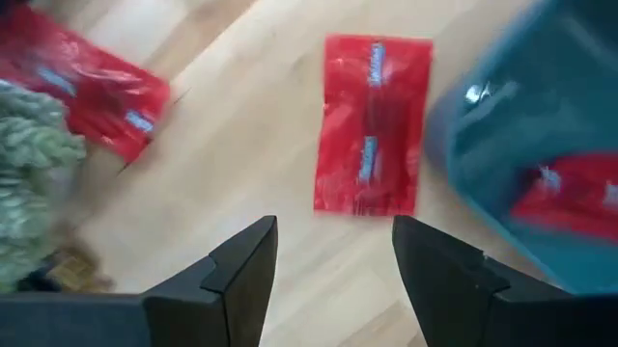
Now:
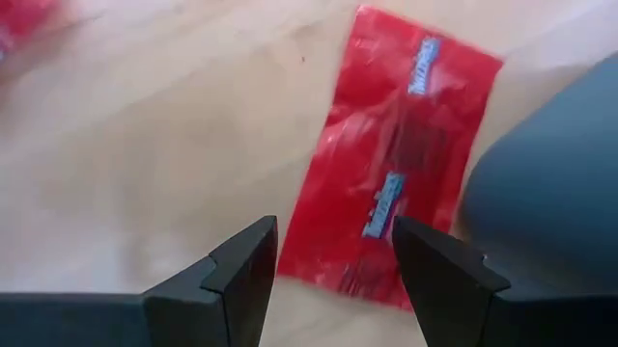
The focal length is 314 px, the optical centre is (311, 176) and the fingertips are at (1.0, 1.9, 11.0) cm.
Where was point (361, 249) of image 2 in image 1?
[361, 186]
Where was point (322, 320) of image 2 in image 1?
[348, 233]
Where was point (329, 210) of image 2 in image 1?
[336, 167]
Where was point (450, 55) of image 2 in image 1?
[393, 50]
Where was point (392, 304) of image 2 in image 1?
[390, 215]
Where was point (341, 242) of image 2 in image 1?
[347, 184]
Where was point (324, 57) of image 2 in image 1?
[313, 76]
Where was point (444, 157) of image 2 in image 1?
[404, 117]
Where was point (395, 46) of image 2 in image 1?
[354, 57]
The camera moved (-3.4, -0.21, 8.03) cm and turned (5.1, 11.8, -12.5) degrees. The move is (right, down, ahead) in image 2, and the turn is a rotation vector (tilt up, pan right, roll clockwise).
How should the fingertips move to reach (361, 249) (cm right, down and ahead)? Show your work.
Match in image 1: (361, 186)
Lens distortion: small
Corrected for the turn = (361, 186) rotated by (-5.1, -11.8, 12.5) degrees = (290, 217)
Disparity in x = 290 - 361 = -71 px
Pixels from centre = 290 - 311 = -21 px
Depth = (focal length * move right - pixels from centre * move ahead) / disparity = (314 * (-3.4) - (-21) * 8.03) / (-71) = (-1067.6 - (-168.63)) / (-71) = -898.97 / (-71) = 12.7 cm
Right of the camera = (x - centre x) * depth / focal length = (361 - 311) * 12.7 / 314 = 2.0 cm
Down from the camera = (y - centre y) * depth / focal length = (249 - 176) * 12.7 / 314 = 3.0 cm
From the fingertips = (right, down, depth) - fingertips = (2.0, 3.0, 12.7) - (1.0, 1.9, 11.0) = (1.0, 1.1, 1.7) cm
Would closing now pinch that exact spot? maybe
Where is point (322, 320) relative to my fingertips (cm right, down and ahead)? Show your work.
Match in image 1: (348, 233)
Lens distortion: small
Corrected for the turn = (348, 233) rotated by (-5.1, -11.8, 12.5) degrees = (267, 262)
Disparity in y = 262 - 320 = -58 px
Pixels from centre = 262 - 176 = 86 px
Depth = (focal length * move down - pixels from centre * move ahead) / disparity = (314 * (-0.21) - 86 * 8.03) / (-58) = (-65.94 - 690.58) / (-58) = -756.52 / (-58) = 13.0 cm
Right of the camera = (x - centre x) * depth / focal length = (322 - 311) * 13.0 / 314 = 0.5 cm
Down from the camera = (y - centre y) * depth / focal length = (320 - 176) * 13.0 / 314 = 6.0 cm
From the fingertips = (right, down, depth) - fingertips = (0.5, 6.0, 13.0) - (1.0, 1.9, 11.0) = (-0.5, 4.1, 2.0) cm
Would closing now pinch that exact spot? no
